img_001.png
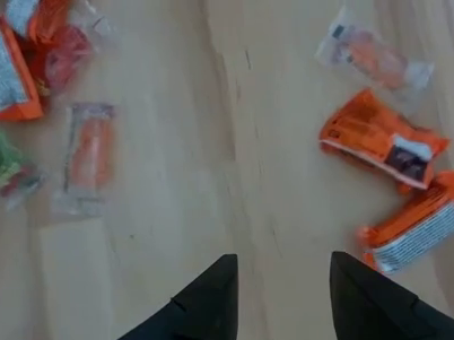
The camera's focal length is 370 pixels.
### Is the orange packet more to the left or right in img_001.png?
right

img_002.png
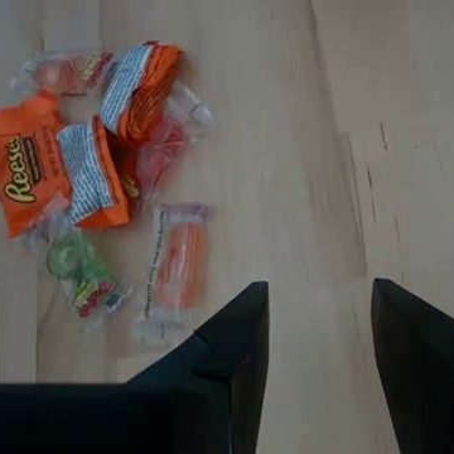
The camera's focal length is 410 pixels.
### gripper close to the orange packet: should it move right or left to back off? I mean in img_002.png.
right

